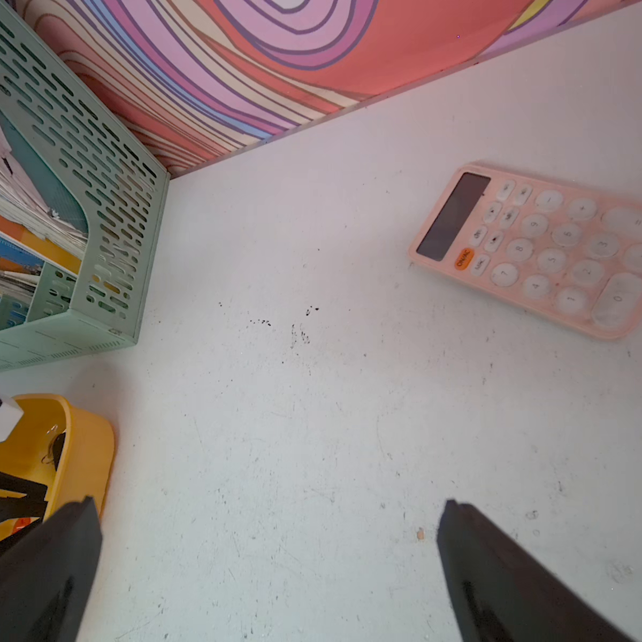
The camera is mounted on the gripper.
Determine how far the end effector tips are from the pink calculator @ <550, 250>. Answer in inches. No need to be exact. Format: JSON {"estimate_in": 10}
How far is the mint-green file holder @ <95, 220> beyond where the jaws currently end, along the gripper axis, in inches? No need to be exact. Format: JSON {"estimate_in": 14}
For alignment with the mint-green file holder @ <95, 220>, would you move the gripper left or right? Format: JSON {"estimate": "left"}
